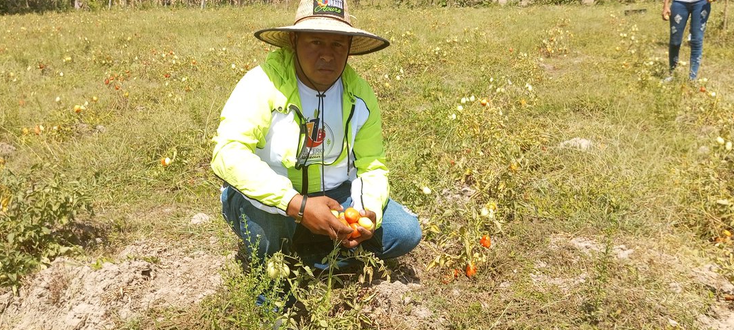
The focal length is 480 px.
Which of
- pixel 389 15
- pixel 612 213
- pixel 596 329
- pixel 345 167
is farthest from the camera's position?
pixel 389 15

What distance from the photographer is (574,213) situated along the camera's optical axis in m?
2.88

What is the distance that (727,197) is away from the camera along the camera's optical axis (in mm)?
2831

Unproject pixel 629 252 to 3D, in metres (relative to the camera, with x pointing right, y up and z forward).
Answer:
(1.41, -0.47, 2.57)

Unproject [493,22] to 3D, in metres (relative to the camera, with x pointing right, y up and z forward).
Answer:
(2.72, 3.05, 10.25)

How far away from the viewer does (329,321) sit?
76.0 inches

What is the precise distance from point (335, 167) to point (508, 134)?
1.96 meters

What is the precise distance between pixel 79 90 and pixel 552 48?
646 cm

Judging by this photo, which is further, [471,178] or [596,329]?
[471,178]

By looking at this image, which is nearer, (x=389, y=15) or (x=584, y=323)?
(x=584, y=323)

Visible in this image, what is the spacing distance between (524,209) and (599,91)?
8.95 ft

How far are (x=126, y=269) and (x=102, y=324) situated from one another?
35 cm

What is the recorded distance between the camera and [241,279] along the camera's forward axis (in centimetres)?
197

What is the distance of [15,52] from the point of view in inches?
290

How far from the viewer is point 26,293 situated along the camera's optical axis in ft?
7.14

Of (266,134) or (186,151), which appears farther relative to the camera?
(186,151)

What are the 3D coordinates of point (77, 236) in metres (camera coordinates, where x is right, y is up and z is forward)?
(-1.59, -0.39, 2.60)

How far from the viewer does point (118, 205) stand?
308cm

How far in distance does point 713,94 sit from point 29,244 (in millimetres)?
5213

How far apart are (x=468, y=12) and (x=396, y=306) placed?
1213 centimetres

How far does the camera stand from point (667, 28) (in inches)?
367

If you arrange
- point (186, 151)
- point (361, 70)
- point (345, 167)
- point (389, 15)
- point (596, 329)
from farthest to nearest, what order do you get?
point (389, 15), point (361, 70), point (186, 151), point (345, 167), point (596, 329)

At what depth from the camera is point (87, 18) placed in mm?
12857
